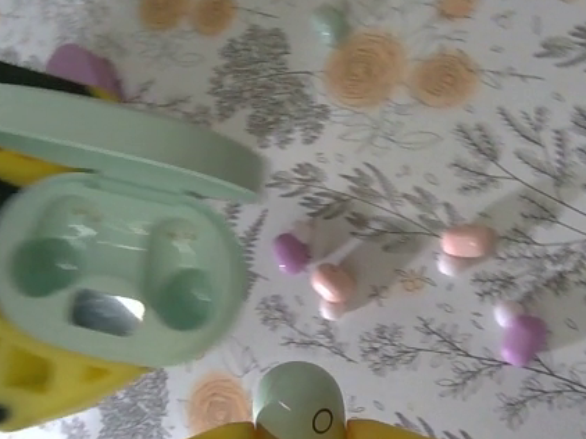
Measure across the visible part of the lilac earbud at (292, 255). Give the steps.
Physical size ≈ 2.0 cm
Endpoints: (285, 234), (299, 272)
Size in the image = sqrt((299 - 285)^2 + (272 - 234)^2) = 40 px
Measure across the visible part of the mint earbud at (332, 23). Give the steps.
Physical size ≈ 2.1 cm
Endpoints: (319, 5), (344, 39)
Size in the image = sqrt((344 - 319)^2 + (39 - 5)^2) = 42 px
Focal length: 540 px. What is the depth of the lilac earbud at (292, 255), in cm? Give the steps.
Distance from the camera = focal length * physical size / size in the image = 540 * 2.0 / 40 = 27.0 cm
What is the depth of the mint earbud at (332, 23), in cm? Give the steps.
Distance from the camera = focal length * physical size / size in the image = 540 * 2.1 / 42 = 27.0 cm
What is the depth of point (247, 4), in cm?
31.3
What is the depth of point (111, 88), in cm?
33.6
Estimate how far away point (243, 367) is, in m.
0.285
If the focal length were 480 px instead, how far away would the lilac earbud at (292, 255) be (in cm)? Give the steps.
Distance from the camera = focal length * physical size / size in the image = 480 * 2.0 / 40 = 24.0 cm
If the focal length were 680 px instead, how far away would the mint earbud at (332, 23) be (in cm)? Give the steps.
Distance from the camera = focal length * physical size / size in the image = 680 * 2.1 / 42 = 34.0 cm
